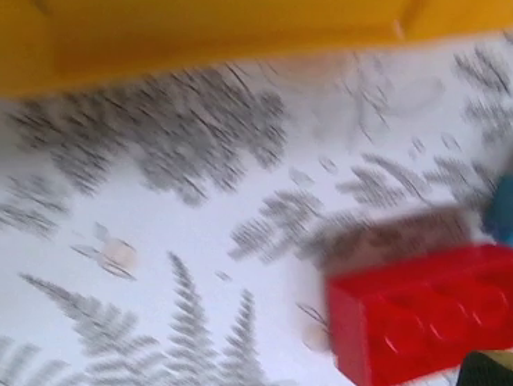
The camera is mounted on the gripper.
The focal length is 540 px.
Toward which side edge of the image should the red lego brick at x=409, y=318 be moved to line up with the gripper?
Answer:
left
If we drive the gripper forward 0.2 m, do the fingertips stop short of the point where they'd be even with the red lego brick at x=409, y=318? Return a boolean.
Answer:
false
